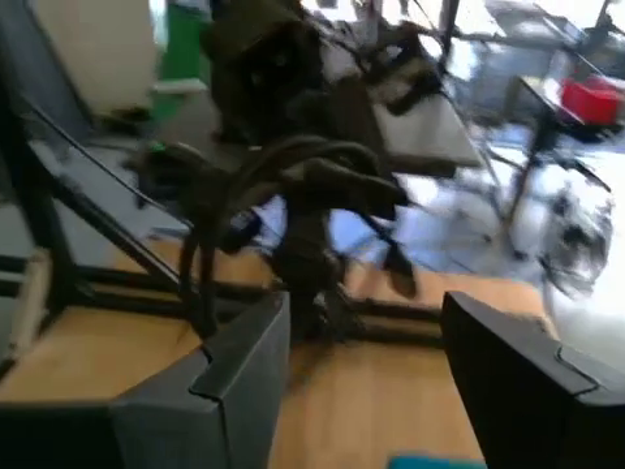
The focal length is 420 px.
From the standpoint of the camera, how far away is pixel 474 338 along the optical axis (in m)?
0.085

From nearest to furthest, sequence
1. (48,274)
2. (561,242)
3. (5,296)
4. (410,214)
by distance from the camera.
(48,274), (5,296), (561,242), (410,214)

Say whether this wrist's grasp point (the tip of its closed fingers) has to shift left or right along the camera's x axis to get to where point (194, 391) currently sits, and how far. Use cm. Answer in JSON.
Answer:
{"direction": "left", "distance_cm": 3.2}

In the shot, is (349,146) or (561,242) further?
(561,242)

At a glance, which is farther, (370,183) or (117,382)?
(117,382)

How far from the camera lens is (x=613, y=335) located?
190.2 cm

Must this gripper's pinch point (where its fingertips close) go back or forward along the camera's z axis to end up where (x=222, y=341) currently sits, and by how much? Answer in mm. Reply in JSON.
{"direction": "back", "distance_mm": 32}

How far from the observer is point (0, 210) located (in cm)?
256.9

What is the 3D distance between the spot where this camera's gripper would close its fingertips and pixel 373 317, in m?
0.582

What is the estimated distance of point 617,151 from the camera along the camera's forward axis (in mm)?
3265

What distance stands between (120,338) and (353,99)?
53.2cm

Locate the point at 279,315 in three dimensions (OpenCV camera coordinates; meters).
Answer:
(-0.007, 0.017, 0.089)

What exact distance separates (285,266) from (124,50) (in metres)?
3.394

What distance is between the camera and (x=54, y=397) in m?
0.538

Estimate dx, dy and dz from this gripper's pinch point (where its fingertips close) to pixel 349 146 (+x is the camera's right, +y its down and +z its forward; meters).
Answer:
(0.006, -0.068, 0.130)

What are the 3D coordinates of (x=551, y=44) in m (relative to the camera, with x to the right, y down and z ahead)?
(1.550, -1.229, 2.643)

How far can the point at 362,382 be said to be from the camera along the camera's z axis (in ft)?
1.892

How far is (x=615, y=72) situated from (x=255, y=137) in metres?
2.638

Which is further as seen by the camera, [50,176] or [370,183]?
[50,176]

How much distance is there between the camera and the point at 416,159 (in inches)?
34.54

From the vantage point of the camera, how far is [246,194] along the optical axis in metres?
0.248

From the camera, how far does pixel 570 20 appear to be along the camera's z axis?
8.419 feet

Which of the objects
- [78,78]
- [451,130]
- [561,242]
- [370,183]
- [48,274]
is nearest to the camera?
[370,183]

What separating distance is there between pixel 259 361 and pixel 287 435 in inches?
19.14

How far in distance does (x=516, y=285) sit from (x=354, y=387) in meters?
0.380

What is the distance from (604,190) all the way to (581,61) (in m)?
0.844

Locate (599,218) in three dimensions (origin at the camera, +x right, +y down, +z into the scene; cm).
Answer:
(157.4, -8.9, 222.2)
